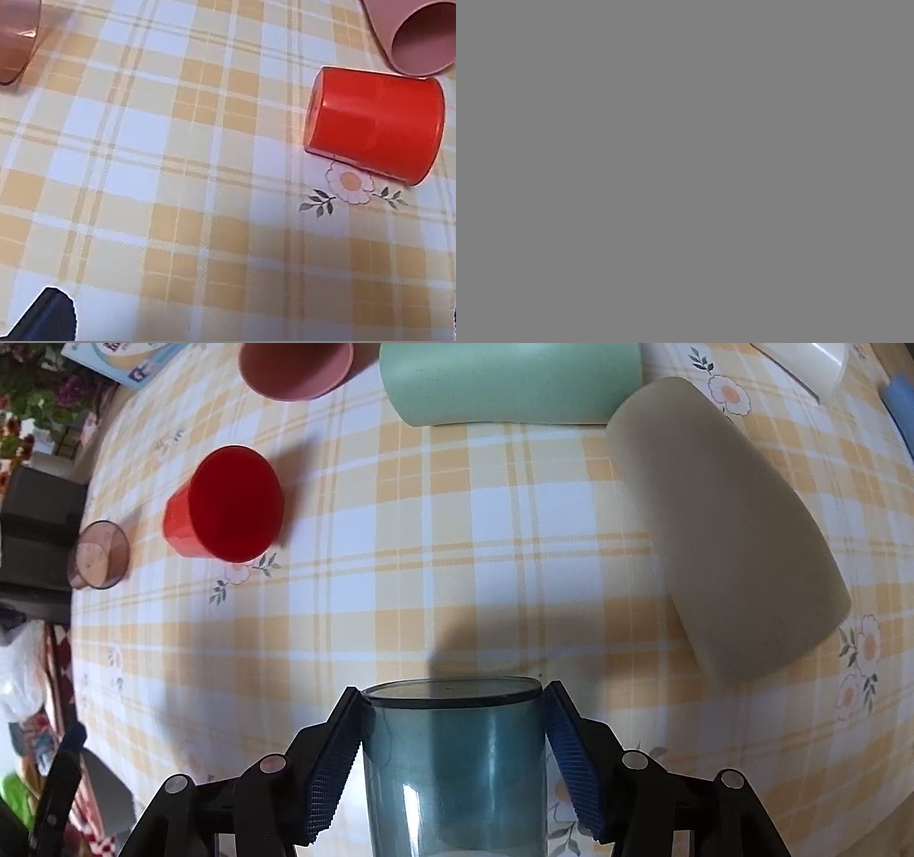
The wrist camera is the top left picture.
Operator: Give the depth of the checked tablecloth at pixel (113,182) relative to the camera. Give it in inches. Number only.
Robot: 9.0
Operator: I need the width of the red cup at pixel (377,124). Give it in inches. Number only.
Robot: 2.9
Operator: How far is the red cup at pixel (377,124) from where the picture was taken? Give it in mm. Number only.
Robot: 241
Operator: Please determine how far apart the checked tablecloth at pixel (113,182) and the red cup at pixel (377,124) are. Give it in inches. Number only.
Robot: 5.4
